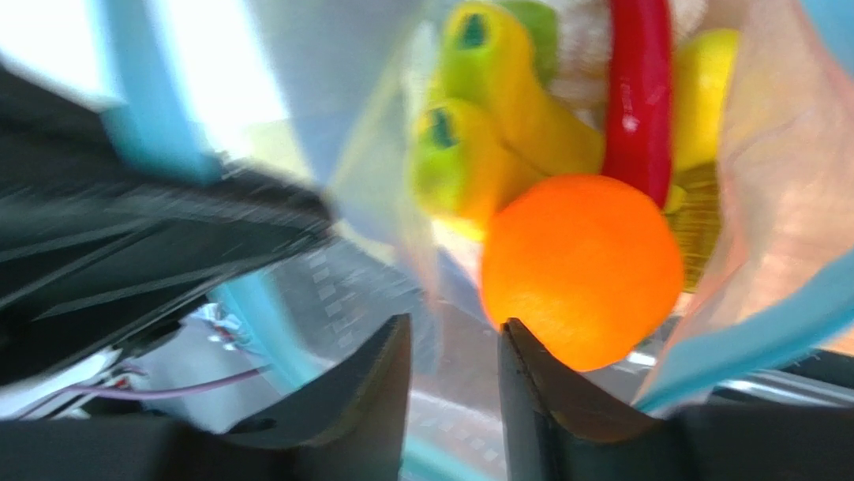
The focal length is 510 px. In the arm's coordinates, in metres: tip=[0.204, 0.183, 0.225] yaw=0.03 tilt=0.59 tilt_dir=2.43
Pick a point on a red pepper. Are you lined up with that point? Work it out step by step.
Red pepper: pixel (638, 122)
Spot straight below the gripper: (506, 262)
Offset right in the image ≈ 0.029 m
Offset up in the image ≈ 0.036 m
Image right, in the arm's axes = (cos(yaw), sin(yaw)) = (cos(0.03), sin(0.03)) = (1.000, 0.030)
Image up, in the arm's axes = (-sin(yaw), cos(yaw)) = (-0.030, 1.000)
Move = offset right × image right + offset up × image up = 0.029 × (1.000, 0.030) + 0.036 × (-0.030, 1.000) = (0.028, 0.037) m
Goal = tip + move = (0.204, 0.183) + (0.028, 0.037) = (0.232, 0.220) m
Distance to move = √(0.028² + 0.037²) = 0.046 m
Lined up (within 0.02 m)? 0.046 ≥ 0.02, so no
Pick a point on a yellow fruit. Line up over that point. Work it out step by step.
Yellow fruit: pixel (704, 57)
Spot straight below the gripper: (506, 262)
Offset right in the image ≈ 0.048 m
Offset up in the image ≈ 0.058 m
Image right, in the arm's axes = (cos(yaw), sin(yaw)) = (cos(0.03), sin(0.03)) = (1.000, 0.030)
Image up, in the arm's axes = (-sin(yaw), cos(yaw)) = (-0.030, 1.000)
Move = offset right × image right + offset up × image up = 0.048 × (1.000, 0.030) + 0.058 × (-0.030, 1.000) = (0.046, 0.059) m
Goal = tip + move = (0.204, 0.183) + (0.046, 0.059) = (0.250, 0.242) m
Distance to move = √(0.046² + 0.059²) = 0.075 m
Lined up already (within 0.02 m)? 0.075 ≥ 0.02, so no
